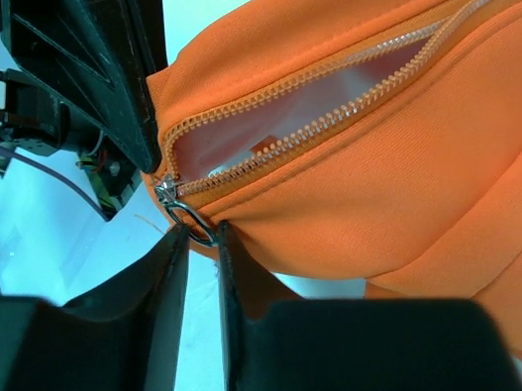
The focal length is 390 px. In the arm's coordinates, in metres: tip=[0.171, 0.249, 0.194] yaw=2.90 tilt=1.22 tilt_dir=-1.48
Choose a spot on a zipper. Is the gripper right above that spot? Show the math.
Zipper: pixel (323, 124)
Going straight down, the gripper lands at: (203, 230)
Gap right in the picture: about 0.051 m
Gap up in the picture: about 0.030 m
Picture right, in the arm's axes = (cos(yaw), sin(yaw)) = (cos(2.90), sin(2.90)) = (-0.971, 0.239)
Picture up, in the arm's axes = (-sin(yaw), cos(yaw)) = (-0.239, -0.971)
Move = gap right * picture right + gap up * picture up = 0.051 * (-0.971, 0.239) + 0.030 * (-0.239, -0.971) = (-0.057, -0.017) m
Target = tip + move = (0.171, 0.249) + (-0.057, -0.017) = (0.114, 0.232) m
Length of the move = sqrt((-0.057)^2 + (-0.017)^2) = 0.059 m
Lined up (within 0.02 m)? 0.059 >= 0.02, so no
